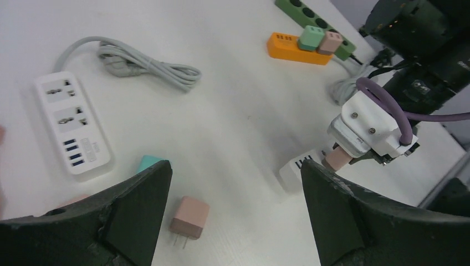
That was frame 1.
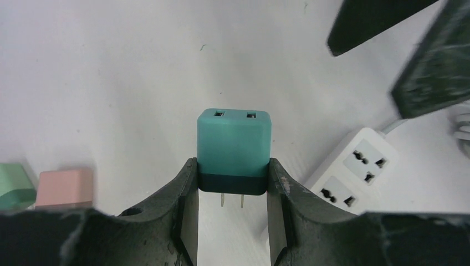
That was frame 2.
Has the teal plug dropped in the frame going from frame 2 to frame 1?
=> No
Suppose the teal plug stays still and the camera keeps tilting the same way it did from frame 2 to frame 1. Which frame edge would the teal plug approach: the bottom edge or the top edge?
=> The top edge
